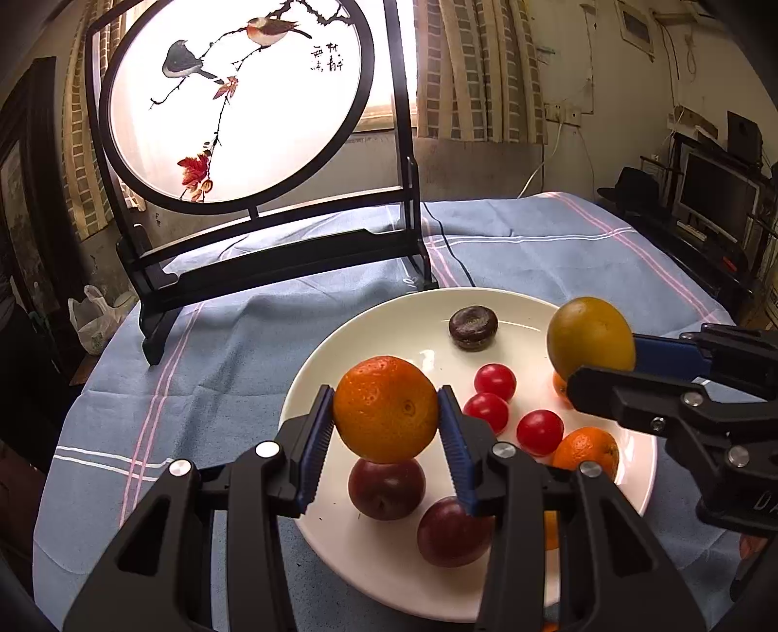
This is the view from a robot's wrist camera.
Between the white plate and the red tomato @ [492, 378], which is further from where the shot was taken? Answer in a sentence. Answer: Of the red tomato @ [492, 378] and the white plate, the camera is farther from the red tomato.
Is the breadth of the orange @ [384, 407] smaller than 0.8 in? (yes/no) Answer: No.
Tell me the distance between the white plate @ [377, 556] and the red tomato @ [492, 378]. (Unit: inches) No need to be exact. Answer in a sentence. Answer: The actual distance between the white plate @ [377, 556] and the red tomato @ [492, 378] is close to 5 in.
